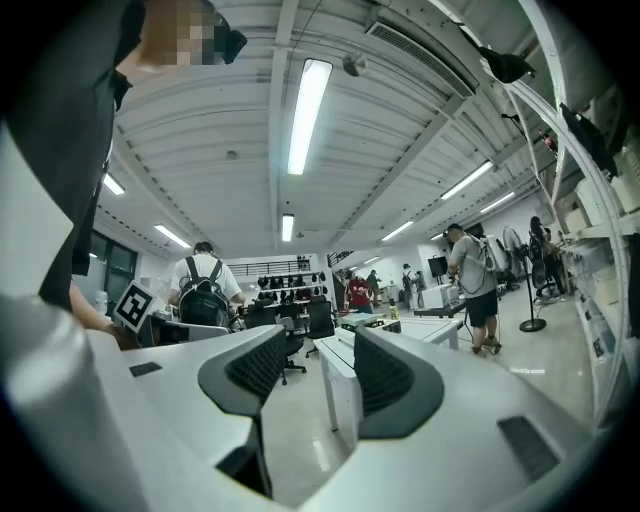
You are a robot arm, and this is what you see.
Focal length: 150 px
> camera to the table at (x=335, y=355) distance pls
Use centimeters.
65.5 centimeters
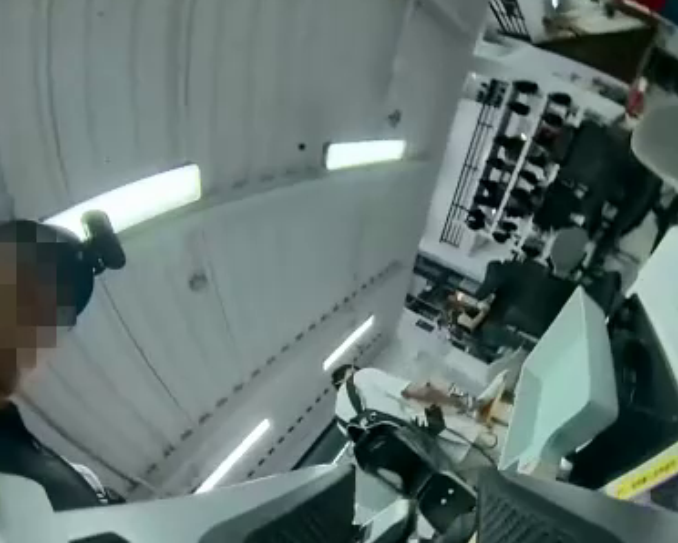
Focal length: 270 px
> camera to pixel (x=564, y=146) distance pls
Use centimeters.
167.4 centimeters
